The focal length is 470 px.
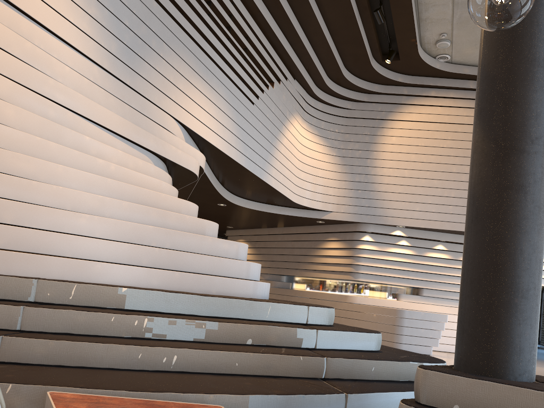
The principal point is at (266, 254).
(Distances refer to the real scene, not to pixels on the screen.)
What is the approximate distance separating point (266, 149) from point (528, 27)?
19.7 feet

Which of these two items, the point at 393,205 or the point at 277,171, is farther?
the point at 393,205

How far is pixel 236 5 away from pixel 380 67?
4150mm

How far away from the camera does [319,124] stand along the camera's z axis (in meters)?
10.3

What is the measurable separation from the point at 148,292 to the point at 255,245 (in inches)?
394

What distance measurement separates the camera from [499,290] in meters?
2.27

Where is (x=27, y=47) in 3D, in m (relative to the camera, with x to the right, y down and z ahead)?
(-1.83, -1.59, 3.58)

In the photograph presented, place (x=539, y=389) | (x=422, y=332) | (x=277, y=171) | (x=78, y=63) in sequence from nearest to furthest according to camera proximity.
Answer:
(x=539, y=389), (x=78, y=63), (x=277, y=171), (x=422, y=332)

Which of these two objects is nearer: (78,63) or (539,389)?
(539,389)

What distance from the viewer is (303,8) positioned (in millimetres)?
7598

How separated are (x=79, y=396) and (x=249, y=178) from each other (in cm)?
613

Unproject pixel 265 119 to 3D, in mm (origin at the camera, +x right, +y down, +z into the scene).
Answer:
(-21, -2309, 8018)

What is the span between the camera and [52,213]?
349 centimetres

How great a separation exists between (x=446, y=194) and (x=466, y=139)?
1257 mm

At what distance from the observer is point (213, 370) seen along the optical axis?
3277 mm

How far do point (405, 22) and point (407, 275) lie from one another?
211 inches

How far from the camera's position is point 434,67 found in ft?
31.8

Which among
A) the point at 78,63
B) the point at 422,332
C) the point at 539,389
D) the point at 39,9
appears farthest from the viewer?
the point at 422,332

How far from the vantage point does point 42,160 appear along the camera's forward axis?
11.6ft

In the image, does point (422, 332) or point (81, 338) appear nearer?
point (81, 338)

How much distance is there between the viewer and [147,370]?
3175 mm

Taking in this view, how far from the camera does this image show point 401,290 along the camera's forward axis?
37.4 ft

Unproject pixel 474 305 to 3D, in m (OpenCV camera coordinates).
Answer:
(1.04, 0.25, 2.34)
